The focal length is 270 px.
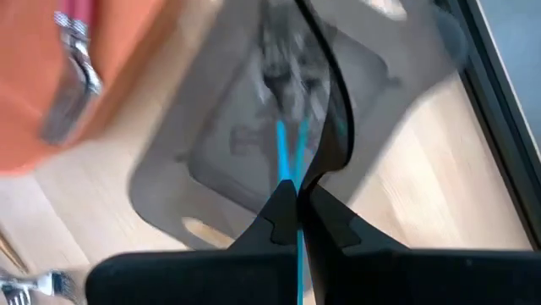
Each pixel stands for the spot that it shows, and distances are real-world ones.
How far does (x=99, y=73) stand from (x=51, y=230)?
158 millimetres

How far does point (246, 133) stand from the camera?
240 mm

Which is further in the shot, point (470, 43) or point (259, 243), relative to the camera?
point (470, 43)

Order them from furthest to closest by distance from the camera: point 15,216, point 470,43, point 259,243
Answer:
point 15,216, point 470,43, point 259,243

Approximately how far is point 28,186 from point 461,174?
1.304 feet

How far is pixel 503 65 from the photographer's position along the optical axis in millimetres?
212

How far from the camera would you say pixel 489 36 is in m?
0.209

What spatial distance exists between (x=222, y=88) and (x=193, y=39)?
0.156 ft

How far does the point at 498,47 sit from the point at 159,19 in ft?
0.843

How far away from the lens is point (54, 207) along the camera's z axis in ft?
0.843

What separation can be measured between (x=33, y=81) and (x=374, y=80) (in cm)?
29.3

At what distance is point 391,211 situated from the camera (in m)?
0.249

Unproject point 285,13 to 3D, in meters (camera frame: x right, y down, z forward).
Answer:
(0.014, -0.114, 0.224)

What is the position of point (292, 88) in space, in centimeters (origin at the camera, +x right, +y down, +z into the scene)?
(2.1, -5.4, 23.3)

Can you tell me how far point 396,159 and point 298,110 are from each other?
0.317 feet

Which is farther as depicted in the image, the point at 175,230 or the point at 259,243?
the point at 175,230

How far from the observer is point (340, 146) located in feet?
0.781

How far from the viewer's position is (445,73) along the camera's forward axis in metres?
0.229

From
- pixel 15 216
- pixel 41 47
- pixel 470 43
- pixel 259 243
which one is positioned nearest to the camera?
pixel 259 243

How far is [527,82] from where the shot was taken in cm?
21.5

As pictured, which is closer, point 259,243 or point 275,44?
point 259,243

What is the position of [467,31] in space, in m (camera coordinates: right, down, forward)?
(0.153, -0.093, 0.209)

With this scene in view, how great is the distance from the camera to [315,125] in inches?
9.32
